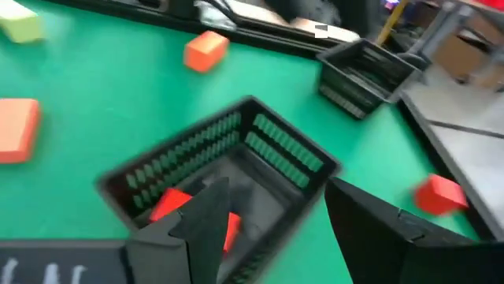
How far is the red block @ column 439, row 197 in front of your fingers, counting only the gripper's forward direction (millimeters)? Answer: ~133 mm
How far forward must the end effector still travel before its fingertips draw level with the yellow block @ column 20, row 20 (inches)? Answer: ~8.3 in
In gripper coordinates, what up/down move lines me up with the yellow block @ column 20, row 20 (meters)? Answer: up by 0.084 m
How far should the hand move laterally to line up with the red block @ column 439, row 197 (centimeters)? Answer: right by 18.5 cm
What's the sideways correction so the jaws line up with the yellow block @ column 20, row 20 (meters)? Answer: left by 0.268 m
